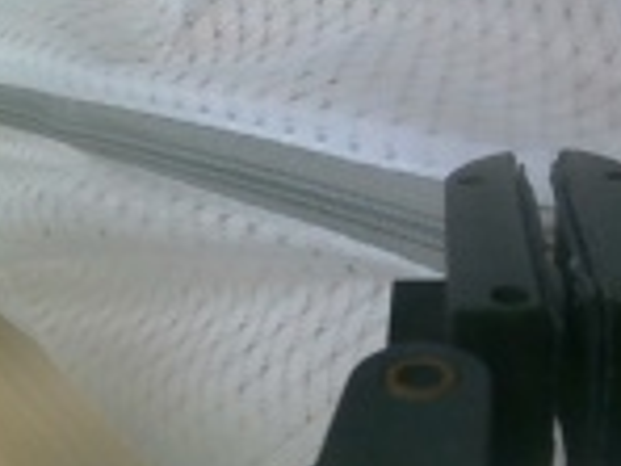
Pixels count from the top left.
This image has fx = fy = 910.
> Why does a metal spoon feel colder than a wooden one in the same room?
Metal conducts heat away from your hand faster than wood does.
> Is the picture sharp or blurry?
Rather blurry
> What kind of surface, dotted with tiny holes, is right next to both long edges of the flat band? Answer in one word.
Fabric
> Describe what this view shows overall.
A white material covered in small holes fills most of the view, with a flat grey strip running diagonally across it. Dark gripper parts take up the lower right, and a pale tan surface shows in the lower left corner.
> How far off is the grey strip seen at (153, 149) from whoever took this picture?
19.3 cm
